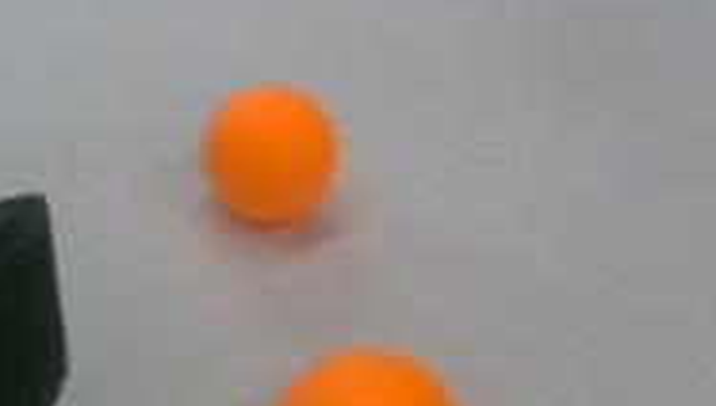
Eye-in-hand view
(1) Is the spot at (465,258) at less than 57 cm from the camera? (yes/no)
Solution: yes
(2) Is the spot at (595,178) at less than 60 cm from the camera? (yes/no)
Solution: yes
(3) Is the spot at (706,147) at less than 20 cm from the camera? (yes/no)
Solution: no
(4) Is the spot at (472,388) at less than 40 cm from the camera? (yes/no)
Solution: yes
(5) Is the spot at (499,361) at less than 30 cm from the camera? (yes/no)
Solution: yes
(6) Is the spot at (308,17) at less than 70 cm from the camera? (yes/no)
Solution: yes
